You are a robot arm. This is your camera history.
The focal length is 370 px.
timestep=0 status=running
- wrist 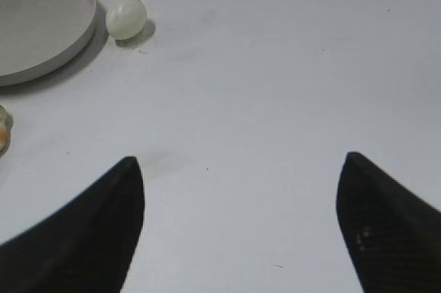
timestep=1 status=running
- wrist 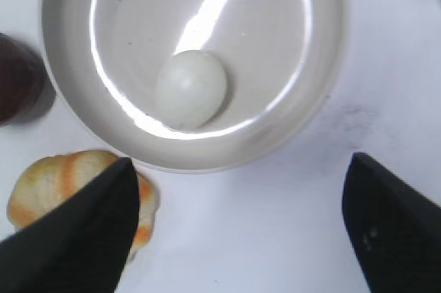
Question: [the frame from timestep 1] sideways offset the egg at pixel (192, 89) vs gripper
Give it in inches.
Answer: 1.2 left

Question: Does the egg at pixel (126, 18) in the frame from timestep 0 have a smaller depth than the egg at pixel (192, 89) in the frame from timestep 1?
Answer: No.

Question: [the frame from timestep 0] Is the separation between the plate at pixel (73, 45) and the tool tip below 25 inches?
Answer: Yes.

